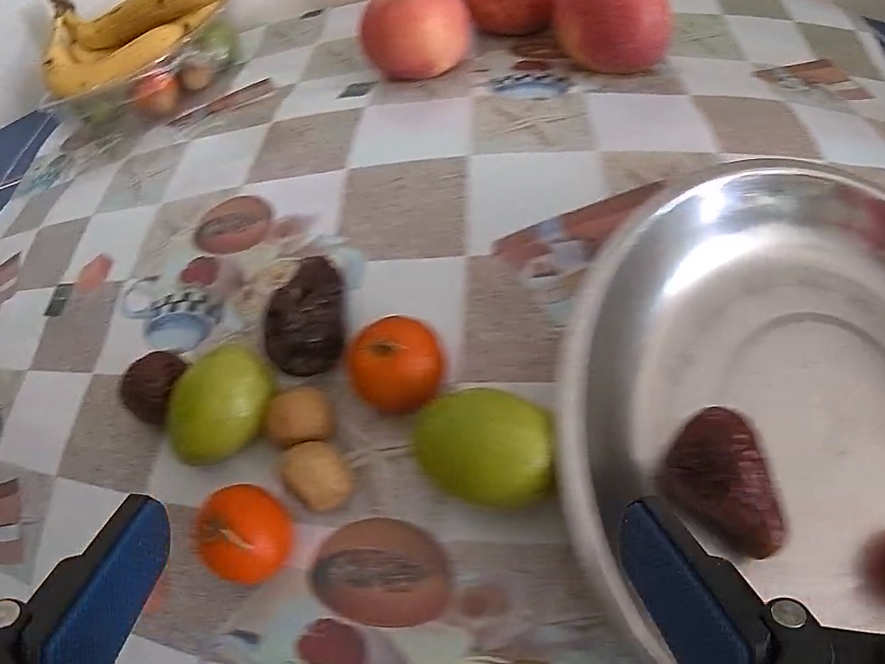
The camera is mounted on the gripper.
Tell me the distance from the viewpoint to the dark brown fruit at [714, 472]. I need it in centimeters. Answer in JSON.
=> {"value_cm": 14.3}
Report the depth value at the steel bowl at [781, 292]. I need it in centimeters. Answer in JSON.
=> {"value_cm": 18.9}
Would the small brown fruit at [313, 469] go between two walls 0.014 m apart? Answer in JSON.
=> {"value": false}
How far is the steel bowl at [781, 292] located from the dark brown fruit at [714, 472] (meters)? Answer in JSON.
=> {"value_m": 0.105}
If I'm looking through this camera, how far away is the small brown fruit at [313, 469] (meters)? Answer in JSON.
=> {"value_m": 0.185}
